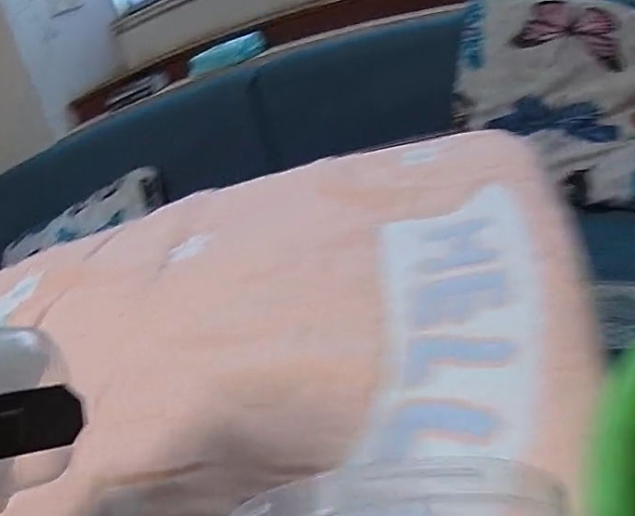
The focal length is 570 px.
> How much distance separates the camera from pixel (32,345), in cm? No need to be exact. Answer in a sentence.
The depth of pixel (32,345) is 17 cm.
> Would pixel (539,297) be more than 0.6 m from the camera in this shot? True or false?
False
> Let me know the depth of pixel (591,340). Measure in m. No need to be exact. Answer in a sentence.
The camera sees pixel (591,340) at a depth of 0.24 m.
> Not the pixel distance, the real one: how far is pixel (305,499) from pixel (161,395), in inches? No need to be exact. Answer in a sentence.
Going straight from pixel (305,499) to pixel (161,395) covers 8 in.
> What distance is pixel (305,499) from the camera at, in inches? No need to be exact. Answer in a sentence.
Pixel (305,499) is at a depth of 5 in.
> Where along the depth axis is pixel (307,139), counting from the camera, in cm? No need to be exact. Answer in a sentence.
From where the picture was taken, pixel (307,139) is about 131 cm away.
